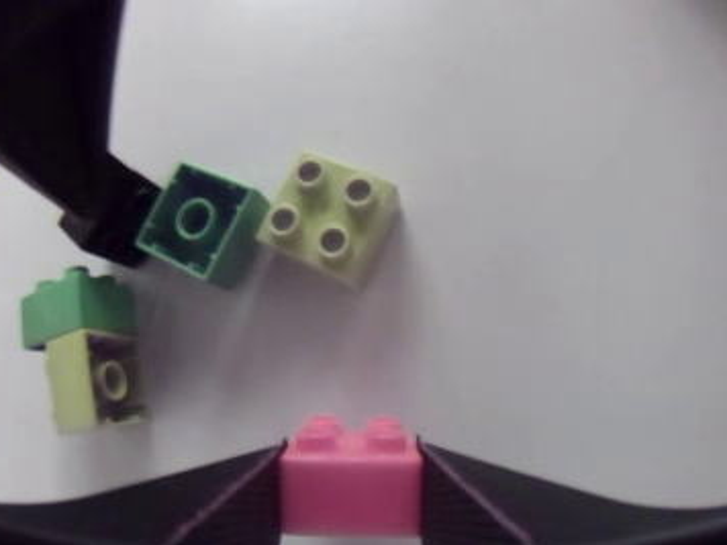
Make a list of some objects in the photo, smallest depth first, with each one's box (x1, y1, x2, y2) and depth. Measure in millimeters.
light green toy brick: [257, 151, 400, 288]; 127 mm
light green toy brick: [47, 329, 147, 435]; 130 mm
dark green toy brick: [20, 267, 137, 351]; 130 mm
dark green toy brick: [137, 163, 268, 288]; 141 mm

